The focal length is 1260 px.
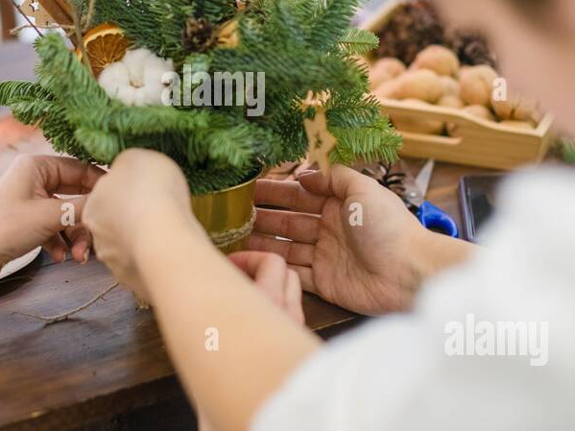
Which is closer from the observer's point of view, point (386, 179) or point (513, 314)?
point (513, 314)

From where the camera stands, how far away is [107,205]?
2.92 ft

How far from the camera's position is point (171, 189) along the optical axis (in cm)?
89

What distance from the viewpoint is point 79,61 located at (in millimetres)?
932

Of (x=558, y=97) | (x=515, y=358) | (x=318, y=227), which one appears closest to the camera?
(x=515, y=358)

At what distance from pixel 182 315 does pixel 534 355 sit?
0.25m

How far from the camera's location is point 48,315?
1033 mm

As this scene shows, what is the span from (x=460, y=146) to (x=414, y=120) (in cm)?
6

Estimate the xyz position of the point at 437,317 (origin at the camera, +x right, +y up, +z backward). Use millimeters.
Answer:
(79, -54, -680)

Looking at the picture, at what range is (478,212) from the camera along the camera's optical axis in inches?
49.7

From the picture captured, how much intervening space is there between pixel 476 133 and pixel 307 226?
13.6 inches

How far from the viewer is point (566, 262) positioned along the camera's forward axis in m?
0.65

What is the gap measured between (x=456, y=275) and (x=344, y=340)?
0.36ft

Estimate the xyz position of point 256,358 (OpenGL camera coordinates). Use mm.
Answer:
(-19, -87, -780)

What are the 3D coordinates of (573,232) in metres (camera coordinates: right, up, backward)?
(0.15, -0.01, -0.65)

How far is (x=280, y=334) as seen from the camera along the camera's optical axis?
79cm

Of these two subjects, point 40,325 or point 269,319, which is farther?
point 40,325

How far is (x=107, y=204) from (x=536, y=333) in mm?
357

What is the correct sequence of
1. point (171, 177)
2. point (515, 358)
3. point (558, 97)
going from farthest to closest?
1. point (171, 177)
2. point (558, 97)
3. point (515, 358)

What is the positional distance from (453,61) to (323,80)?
57cm

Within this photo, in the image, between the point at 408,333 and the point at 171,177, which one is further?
the point at 171,177

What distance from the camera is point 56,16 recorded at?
1004mm

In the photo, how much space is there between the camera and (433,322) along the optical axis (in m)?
0.68
